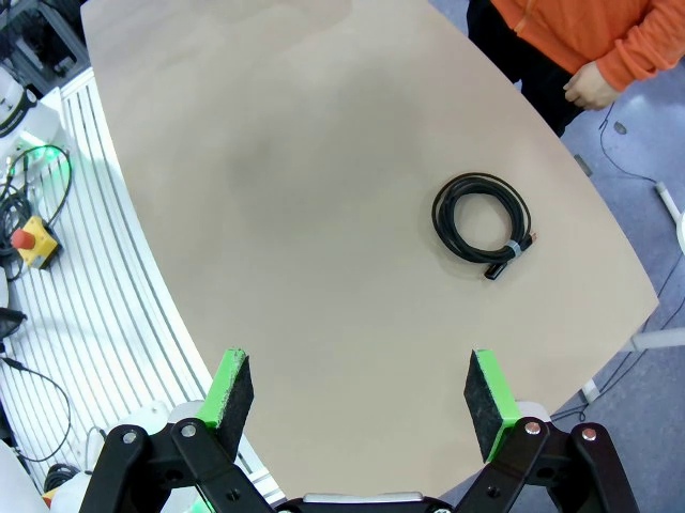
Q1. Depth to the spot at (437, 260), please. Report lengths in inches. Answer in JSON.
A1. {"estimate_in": 18.8}

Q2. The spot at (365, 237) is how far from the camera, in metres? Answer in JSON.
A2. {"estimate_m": 0.484}

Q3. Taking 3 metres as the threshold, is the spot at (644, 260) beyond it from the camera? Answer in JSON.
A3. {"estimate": false}

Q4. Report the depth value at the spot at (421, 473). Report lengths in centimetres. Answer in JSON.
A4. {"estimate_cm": 41.7}

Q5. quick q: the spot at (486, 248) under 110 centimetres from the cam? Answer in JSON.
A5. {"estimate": true}

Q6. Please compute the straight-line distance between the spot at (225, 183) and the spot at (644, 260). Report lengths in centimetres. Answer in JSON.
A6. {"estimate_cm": 175.3}

